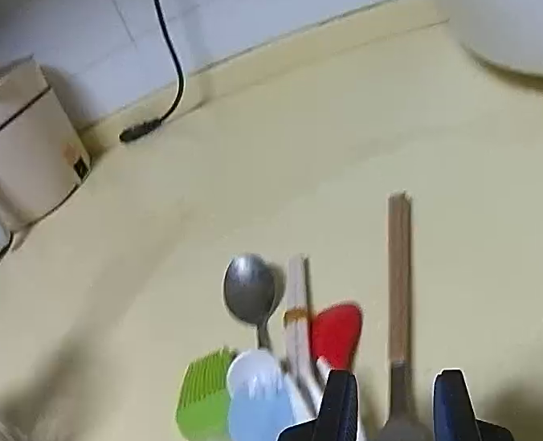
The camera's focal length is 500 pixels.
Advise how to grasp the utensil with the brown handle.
Grip across its narrow handle
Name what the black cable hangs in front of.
The tiled wall
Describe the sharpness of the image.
The image is somewhat soft and blurry, with little fine detail.
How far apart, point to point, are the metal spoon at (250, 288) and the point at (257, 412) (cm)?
about 8.3 cm
